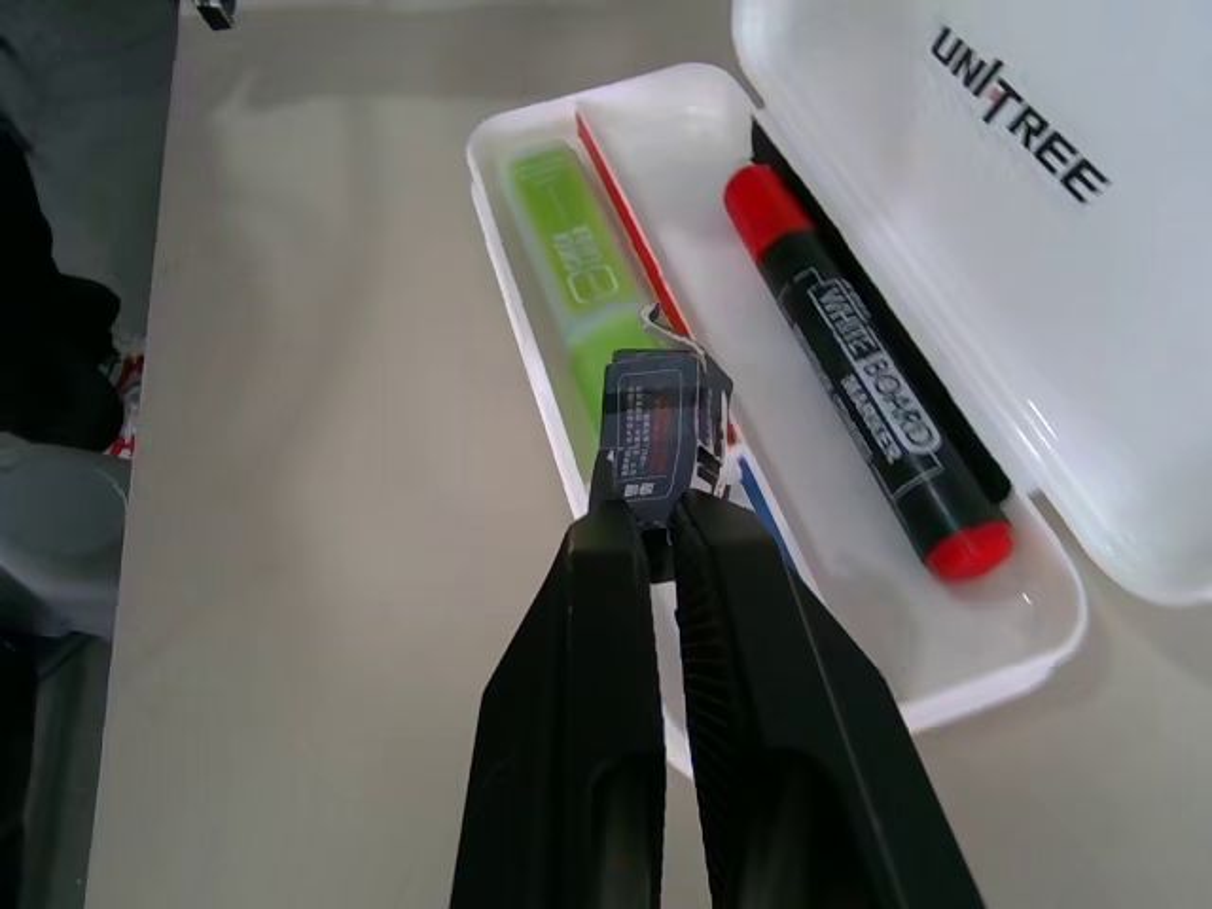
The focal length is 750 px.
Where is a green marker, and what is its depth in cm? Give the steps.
Location: (595, 294)
Edges: (548, 296), (630, 266)
Span in the image = √((630 - 548)² + (296 - 266)²) = 87 px
Physical span ≈ 2.2 cm
Distance = focal length × physical span / span in the image = 750 × 2.2 / 87 = 19.0 cm
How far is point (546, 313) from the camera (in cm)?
18.6
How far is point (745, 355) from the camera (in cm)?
19.3
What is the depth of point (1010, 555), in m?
0.147
